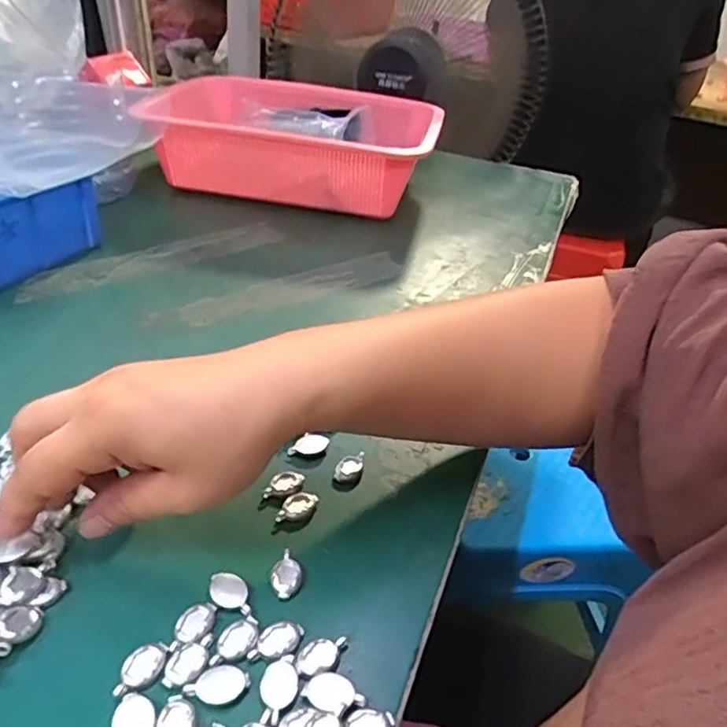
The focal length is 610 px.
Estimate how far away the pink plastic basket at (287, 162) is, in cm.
67.2
